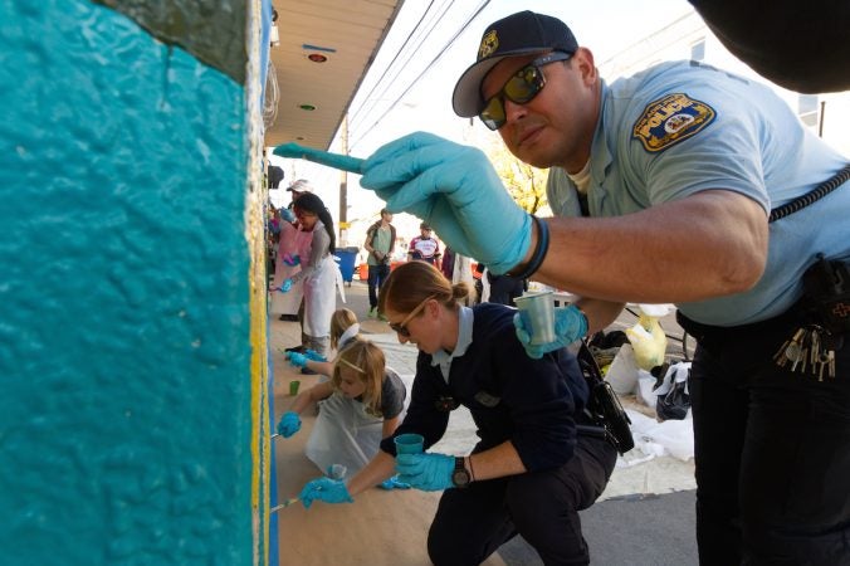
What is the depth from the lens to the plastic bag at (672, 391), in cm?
349.2
